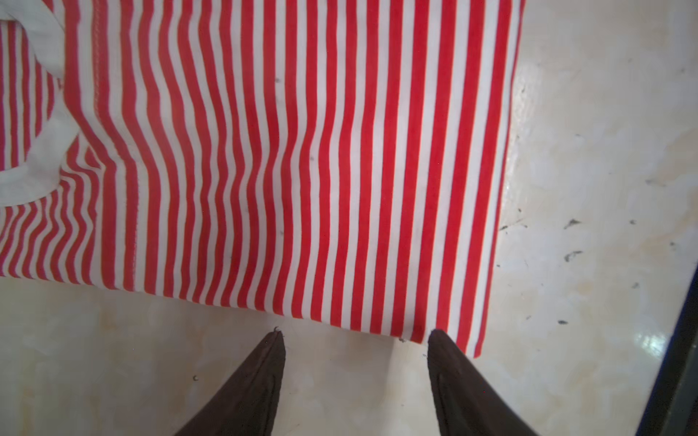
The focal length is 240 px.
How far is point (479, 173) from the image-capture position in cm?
11.7

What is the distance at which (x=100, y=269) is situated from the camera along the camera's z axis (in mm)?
143

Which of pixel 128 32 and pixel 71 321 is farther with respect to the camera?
pixel 71 321

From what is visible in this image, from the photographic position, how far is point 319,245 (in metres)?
0.13

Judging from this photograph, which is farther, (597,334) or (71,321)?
(71,321)

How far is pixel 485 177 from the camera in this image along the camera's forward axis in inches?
4.60

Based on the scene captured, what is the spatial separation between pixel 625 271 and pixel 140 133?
24.6 cm

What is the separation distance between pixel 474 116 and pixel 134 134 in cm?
17.1

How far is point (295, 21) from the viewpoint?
4.50 inches

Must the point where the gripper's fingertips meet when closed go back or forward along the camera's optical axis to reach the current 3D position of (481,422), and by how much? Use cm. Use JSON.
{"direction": "back", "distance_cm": 3.6}

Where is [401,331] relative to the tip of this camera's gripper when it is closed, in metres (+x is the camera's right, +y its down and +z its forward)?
(0.027, 0.009, 0.034)

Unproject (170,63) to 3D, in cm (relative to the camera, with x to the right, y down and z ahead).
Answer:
(-9.0, -6.8, 12.1)

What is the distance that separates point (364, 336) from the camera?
13.1cm

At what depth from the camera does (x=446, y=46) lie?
112mm

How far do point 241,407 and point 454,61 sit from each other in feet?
0.47

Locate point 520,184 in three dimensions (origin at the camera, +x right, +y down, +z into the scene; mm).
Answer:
(81, -12, 116)

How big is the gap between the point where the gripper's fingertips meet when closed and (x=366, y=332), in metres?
0.04

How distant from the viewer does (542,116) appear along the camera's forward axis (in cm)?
11.3

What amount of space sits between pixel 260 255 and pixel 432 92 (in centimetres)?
11.5

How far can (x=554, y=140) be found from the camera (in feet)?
0.37

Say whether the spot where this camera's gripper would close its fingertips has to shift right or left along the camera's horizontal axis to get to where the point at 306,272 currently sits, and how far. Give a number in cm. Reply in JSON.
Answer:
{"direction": "left", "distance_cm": 2.3}

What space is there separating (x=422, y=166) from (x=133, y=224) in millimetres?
159

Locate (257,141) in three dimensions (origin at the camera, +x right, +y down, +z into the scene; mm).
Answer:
(-47, -33, 122)

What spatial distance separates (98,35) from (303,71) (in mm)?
109

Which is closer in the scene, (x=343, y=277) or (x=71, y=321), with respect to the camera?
(x=343, y=277)
